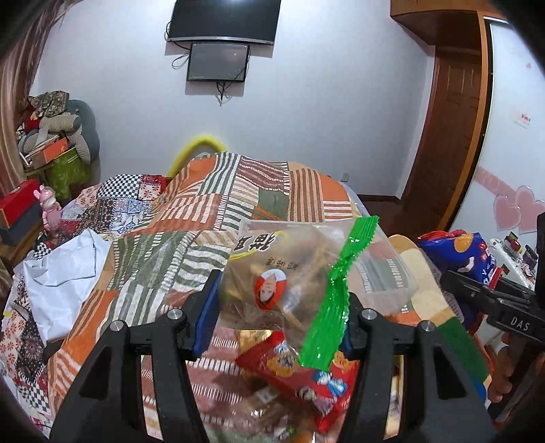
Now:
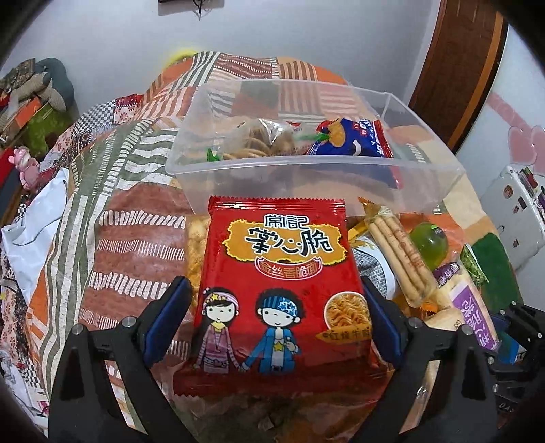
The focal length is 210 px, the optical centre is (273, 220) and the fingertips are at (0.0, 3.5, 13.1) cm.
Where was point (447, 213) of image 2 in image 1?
[413, 310]
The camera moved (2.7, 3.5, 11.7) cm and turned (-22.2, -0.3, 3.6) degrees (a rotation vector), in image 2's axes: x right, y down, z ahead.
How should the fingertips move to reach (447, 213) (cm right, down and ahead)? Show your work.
Same point in image 1: (413, 310)
Lens distortion: too large to triangulate
Depth by eye ≈ 20.4 cm
Right of the camera ≈ 22.9 cm
Down from the camera ≈ -0.9 cm
From the fingertips = (right, down, depth) - fingertips = (22.9, -0.9, 20.4) - (0.0, 3.5, 13.1) = (22.9, -4.4, 7.3) cm
Would the fingertips close on that exact spot? no
